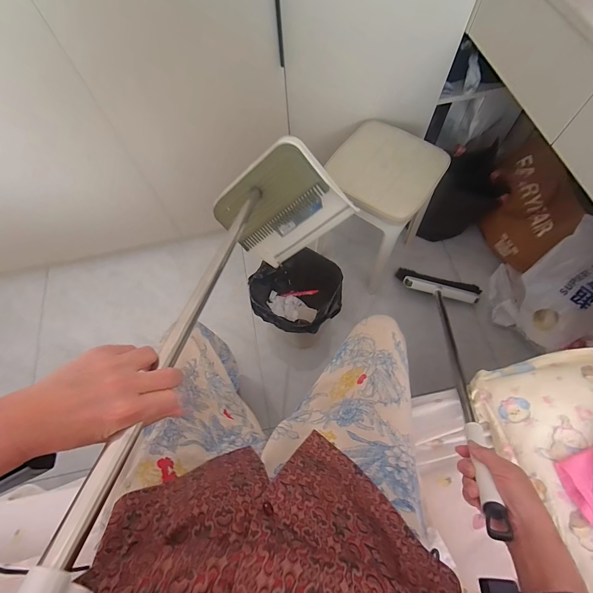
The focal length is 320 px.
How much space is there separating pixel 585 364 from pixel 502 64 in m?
0.652

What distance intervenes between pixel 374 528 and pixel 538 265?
96.4 centimetres

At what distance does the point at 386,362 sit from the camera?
0.530 m

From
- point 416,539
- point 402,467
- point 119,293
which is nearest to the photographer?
point 416,539

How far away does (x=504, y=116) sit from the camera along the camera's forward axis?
1.153m

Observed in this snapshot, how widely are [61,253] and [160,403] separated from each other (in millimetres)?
1809

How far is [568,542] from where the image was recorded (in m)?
0.446

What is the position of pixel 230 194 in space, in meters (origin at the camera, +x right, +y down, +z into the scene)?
(-0.149, -0.232, 0.718)

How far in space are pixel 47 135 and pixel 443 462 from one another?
5.364 feet

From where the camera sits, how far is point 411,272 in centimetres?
117.7

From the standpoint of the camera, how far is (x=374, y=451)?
0.449 m

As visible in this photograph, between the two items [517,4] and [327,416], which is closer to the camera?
[327,416]

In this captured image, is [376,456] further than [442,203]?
No

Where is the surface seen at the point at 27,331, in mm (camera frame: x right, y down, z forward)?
(-1087, 141, 1281)

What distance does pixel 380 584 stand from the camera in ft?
0.786

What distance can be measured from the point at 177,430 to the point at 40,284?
1221 mm

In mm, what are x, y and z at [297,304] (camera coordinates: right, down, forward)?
(2, 28, 1095)

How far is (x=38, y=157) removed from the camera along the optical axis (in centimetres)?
129.7

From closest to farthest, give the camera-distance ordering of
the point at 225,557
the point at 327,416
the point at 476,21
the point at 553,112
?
the point at 225,557 → the point at 327,416 → the point at 553,112 → the point at 476,21

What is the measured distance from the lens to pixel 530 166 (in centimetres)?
105.7

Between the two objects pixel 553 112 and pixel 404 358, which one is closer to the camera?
pixel 404 358

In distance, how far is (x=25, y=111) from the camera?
3.604 ft

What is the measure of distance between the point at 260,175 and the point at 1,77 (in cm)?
103.5
